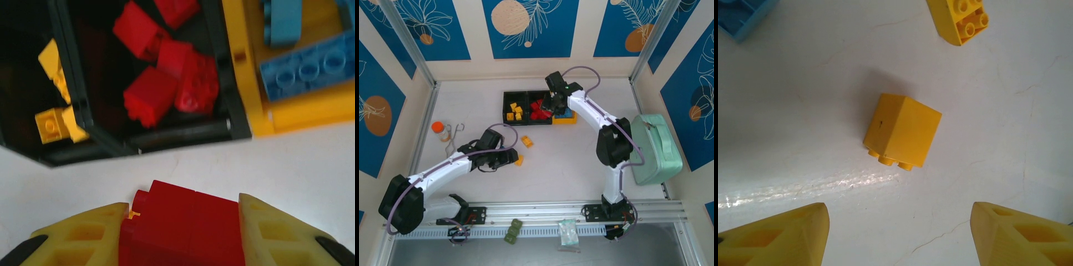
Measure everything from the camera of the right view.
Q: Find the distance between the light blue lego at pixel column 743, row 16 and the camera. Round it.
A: Roughly 9 cm from the viewpoint.
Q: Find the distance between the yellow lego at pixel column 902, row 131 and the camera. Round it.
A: Roughly 13 cm from the viewpoint.
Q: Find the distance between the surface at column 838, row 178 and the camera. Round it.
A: Roughly 15 cm from the viewpoint.
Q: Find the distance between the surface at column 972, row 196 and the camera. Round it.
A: Roughly 23 cm from the viewpoint.
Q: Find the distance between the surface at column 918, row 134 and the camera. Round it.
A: Roughly 14 cm from the viewpoint.
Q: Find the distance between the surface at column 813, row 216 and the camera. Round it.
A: Roughly 8 cm from the viewpoint.
